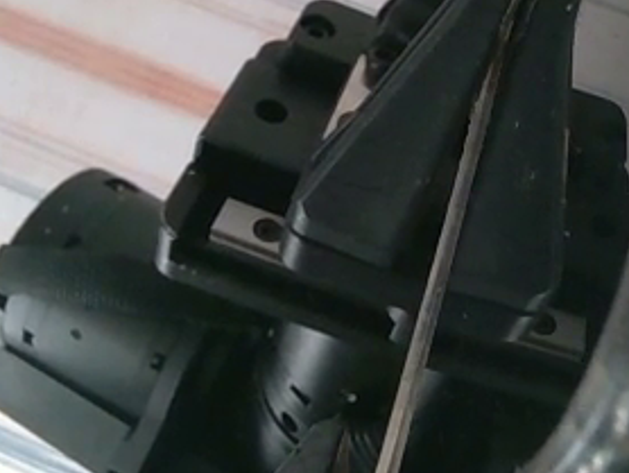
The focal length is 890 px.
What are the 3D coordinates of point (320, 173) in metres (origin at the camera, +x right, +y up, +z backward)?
(0.001, 0.011, -0.154)

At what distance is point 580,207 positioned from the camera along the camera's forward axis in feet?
0.60

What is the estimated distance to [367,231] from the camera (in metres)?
0.15

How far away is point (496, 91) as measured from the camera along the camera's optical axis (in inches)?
5.51

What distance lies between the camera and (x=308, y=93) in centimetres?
18.9

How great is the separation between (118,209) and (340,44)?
0.11 meters

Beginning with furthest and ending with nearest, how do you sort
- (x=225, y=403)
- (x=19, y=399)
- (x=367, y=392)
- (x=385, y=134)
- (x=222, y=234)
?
(x=19, y=399)
(x=225, y=403)
(x=367, y=392)
(x=222, y=234)
(x=385, y=134)

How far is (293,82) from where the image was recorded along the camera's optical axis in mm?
190

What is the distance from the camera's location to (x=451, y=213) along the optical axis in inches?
6.03

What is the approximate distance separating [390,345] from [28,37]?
26.00 inches

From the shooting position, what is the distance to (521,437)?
182mm

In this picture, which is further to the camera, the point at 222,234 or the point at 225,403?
the point at 225,403

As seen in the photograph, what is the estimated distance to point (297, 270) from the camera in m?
0.16

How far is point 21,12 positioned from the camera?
29.91 inches

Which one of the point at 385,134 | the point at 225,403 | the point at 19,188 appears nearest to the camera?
the point at 385,134

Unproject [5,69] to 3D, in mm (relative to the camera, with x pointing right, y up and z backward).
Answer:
(-249, 138, -756)

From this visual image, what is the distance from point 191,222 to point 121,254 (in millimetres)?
97

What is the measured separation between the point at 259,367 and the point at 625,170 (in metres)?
0.11

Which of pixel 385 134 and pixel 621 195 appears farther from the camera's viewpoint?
pixel 621 195

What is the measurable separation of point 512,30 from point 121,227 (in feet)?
0.54

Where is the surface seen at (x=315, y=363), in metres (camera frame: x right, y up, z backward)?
(0.001, -0.028, -0.203)

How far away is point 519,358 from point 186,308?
0.11 m
